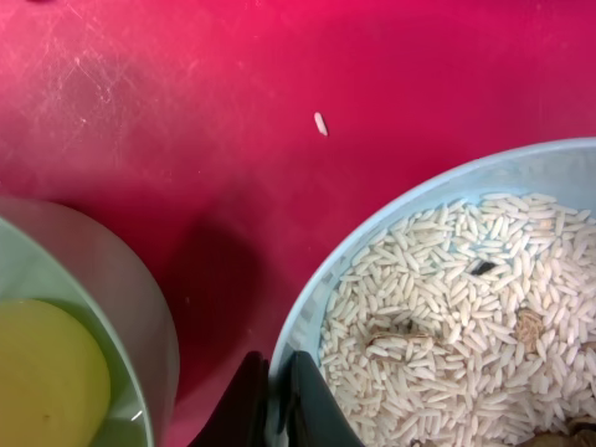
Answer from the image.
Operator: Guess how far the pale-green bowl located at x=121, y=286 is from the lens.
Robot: 9.7 cm.
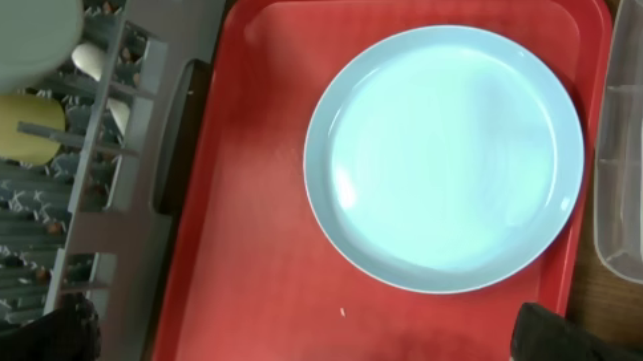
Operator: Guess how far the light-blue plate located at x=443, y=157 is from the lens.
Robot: 30.9 cm.
